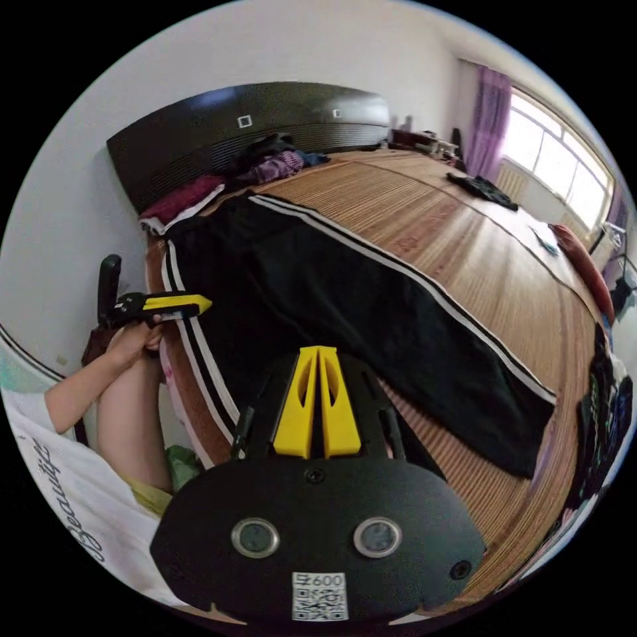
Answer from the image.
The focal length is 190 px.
### Between point (296, 271) and point (208, 398), which is nearer the lens? Reply in plain English.
It looks like point (208, 398) is nearer.

### Find the distance between point (314, 307) and the camera. Roughly is fine. Reply in plain English.
I'd estimate 33 centimeters.

### Would you say point (227, 287) sits under 70 centimeters away from the camera? Return a boolean.
True

### From where this photo was taken, how far away is point (219, 346)? Roughly is fine. Reply in plain English.
It's about 30 centimeters away.

### Estimate how far from the lens point (252, 357) is. Roughly is fine. Reply in plain English.
The camera is 29 centimeters from point (252, 357).

### Please give distance of point (208, 398) from point (459, 282). Roughly is fine. Reply in plain English.
Looks like 56 centimeters.

### Is point (459, 282) nearer than 20 centimeters to the camera or not? Return a boolean.
False

